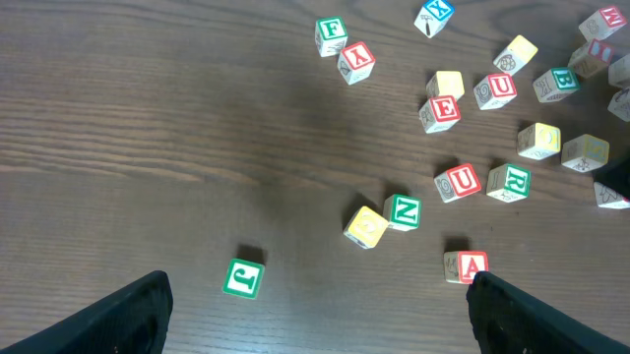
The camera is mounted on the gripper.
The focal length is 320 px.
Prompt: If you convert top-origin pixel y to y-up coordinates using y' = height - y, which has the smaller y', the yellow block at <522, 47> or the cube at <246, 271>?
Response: the cube

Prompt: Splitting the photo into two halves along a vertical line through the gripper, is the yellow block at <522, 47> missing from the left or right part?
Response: left

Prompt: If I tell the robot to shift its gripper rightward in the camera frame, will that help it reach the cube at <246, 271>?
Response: no

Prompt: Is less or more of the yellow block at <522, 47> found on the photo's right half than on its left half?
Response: more

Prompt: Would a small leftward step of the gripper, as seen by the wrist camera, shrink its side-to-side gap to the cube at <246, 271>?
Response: yes

